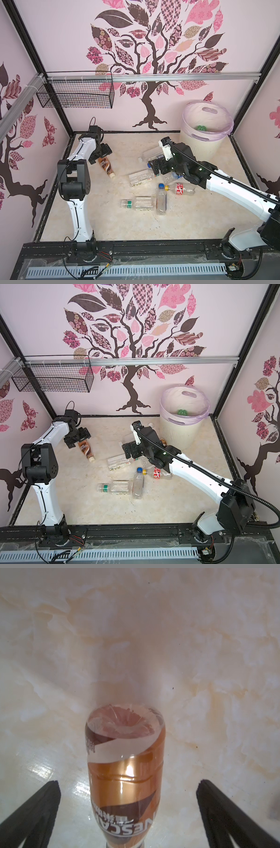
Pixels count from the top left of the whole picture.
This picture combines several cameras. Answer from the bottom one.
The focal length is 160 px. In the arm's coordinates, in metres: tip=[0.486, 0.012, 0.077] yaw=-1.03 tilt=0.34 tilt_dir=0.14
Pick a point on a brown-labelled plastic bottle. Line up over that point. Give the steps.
Brown-labelled plastic bottle: pixel (125, 774)
Spot straight below the gripper: (125, 788)
Offset right in the image ≈ 0.000 m
Offset up in the image ≈ 0.009 m
Image right, in the arm's axes = (cos(yaw), sin(yaw)) = (cos(-1.03), sin(-1.03)) = (0.515, -0.857)
Image up, in the arm's axes = (-sin(yaw), cos(yaw)) = (0.857, 0.515)
Move = offset right × image right + offset up × image up = 0.000 × (0.515, -0.857) + 0.009 × (0.857, 0.515) = (0.008, 0.005) m
Goal = tip + move = (0.486, 0.012) + (0.008, 0.005) = (0.494, 0.017) m
Distance to move = √(0.008² + 0.005²) = 0.009 m
Already lined up (within 0.02 m)? 0.009 < 0.02, so yes
